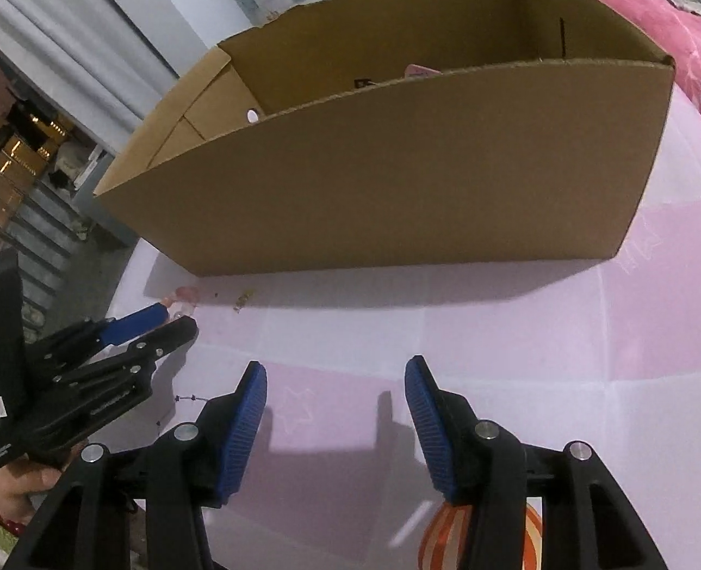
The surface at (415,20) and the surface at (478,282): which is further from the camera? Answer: the surface at (415,20)
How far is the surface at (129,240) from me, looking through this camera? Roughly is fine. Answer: around 133cm
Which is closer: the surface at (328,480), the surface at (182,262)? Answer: the surface at (328,480)
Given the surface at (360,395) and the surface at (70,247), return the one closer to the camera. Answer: the surface at (360,395)
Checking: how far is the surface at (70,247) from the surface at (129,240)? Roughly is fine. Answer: around 111cm
